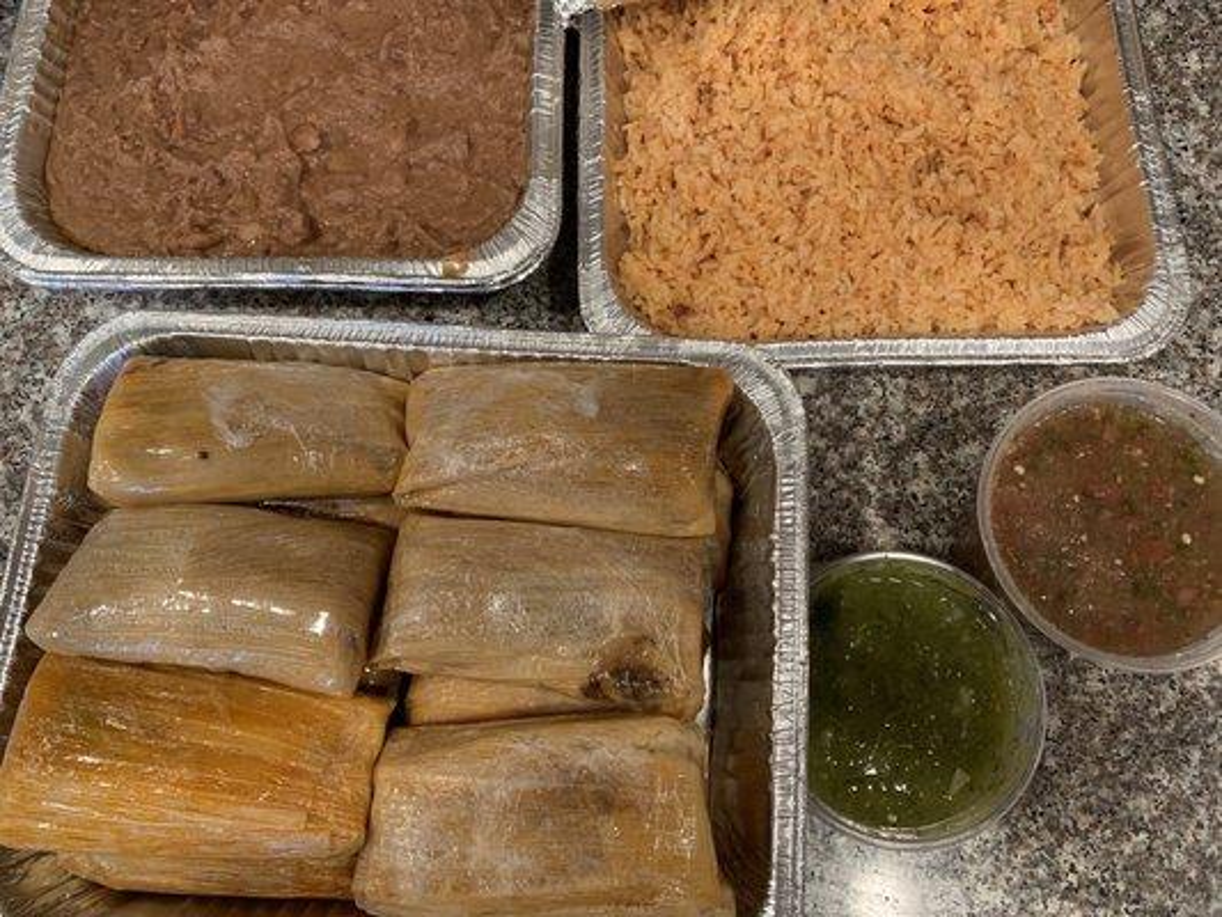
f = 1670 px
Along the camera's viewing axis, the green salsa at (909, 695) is 26.4 inches out.
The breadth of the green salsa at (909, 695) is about 4.3 inches.
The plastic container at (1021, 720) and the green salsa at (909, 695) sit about 1.8 inches from each other.
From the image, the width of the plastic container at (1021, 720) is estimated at 4.4 inches.
